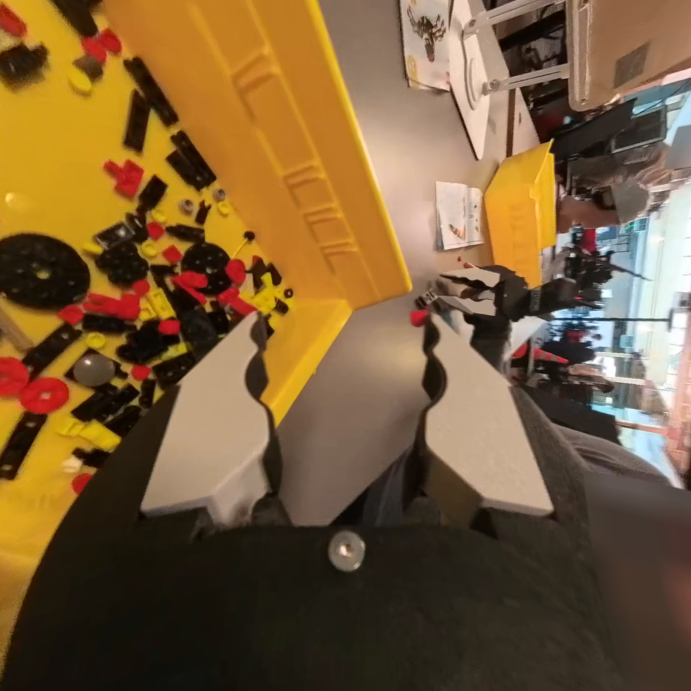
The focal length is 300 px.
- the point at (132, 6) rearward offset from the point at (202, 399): 0.053 m
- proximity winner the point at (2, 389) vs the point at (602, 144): the point at (2, 389)
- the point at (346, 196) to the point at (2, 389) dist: 0.179 m
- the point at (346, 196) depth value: 0.169 m
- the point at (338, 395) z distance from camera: 0.316 m
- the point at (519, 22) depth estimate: 2.842 m
